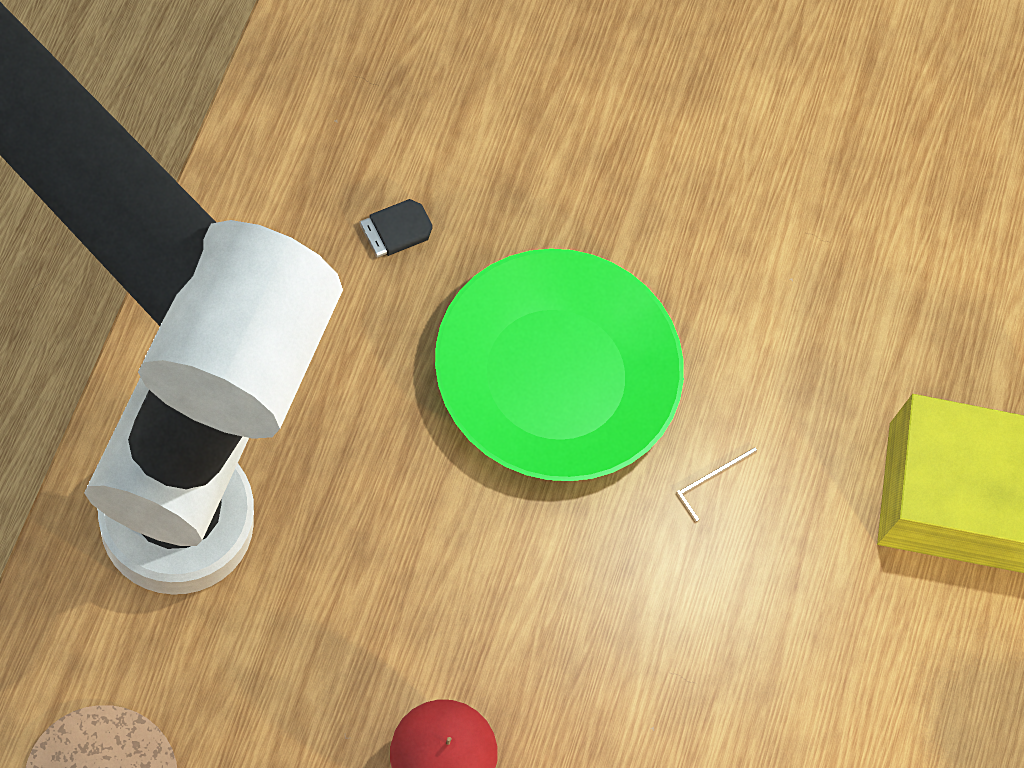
What distance separates point (x=564, y=345) from the camera (m)? -> 1.49
Range to the plug at (x=397, y=228) (m)? -> 1.50
depth from camera for point (x=91, y=765)
Give it in m. -> 1.35
the camera and the hex key at (x=708, y=477) more than 0.68 meters apart? (yes/no) -> Yes.
Please give distance of the plate at (x=559, y=364) from the hex key at (x=708, y=477). Give it in m. -> 0.13
Need to know if point (x=429, y=292) is further from the camera than point (x=214, y=257). (yes/no) -> Yes.
Which one's nearer, point (x=563, y=213) or point (x=158, y=376)? -> point (x=158, y=376)
